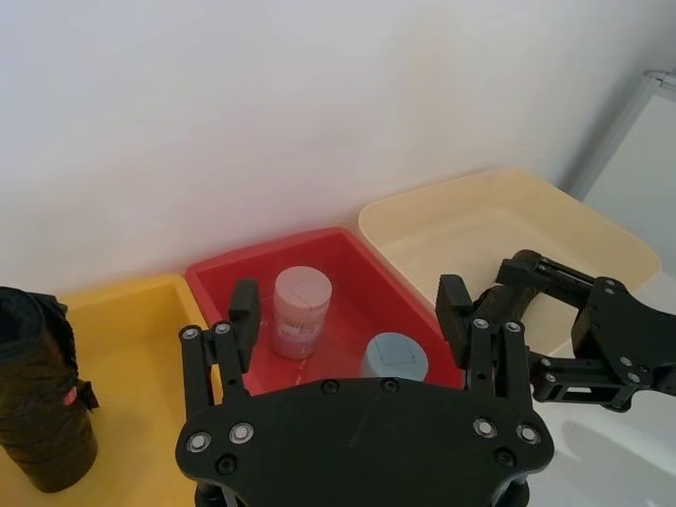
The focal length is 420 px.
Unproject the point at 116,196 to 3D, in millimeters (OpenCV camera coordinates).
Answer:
(-162, -42, 304)

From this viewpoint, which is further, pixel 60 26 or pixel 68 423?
pixel 68 423

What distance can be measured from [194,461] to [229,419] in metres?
0.01

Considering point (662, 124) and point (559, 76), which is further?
point (662, 124)

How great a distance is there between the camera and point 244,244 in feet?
1.39

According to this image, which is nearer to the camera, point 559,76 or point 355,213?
point 355,213

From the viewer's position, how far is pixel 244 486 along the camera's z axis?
9.3 centimetres

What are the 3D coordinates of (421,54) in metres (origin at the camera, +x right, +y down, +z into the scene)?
(0.088, -0.206, 0.426)

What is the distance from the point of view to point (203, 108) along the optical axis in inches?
12.15

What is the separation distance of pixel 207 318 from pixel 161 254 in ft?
0.24

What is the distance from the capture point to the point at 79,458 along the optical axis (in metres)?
0.29

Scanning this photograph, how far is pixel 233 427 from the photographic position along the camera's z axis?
0.352 feet

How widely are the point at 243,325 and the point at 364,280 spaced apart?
1.002 feet

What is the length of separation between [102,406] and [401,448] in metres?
0.33

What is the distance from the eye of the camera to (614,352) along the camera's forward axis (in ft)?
0.70

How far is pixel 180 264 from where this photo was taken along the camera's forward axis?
384 millimetres

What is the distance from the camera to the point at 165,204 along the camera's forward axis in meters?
0.34

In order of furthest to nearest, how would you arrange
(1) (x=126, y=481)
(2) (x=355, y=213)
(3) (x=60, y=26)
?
1. (2) (x=355, y=213)
2. (1) (x=126, y=481)
3. (3) (x=60, y=26)

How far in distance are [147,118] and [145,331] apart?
0.20m

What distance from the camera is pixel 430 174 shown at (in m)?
0.58

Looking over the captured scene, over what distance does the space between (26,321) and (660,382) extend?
0.32 meters

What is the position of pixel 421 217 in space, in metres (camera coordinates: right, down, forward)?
(0.122, -0.054, 0.599)

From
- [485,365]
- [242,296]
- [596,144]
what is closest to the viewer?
[485,365]
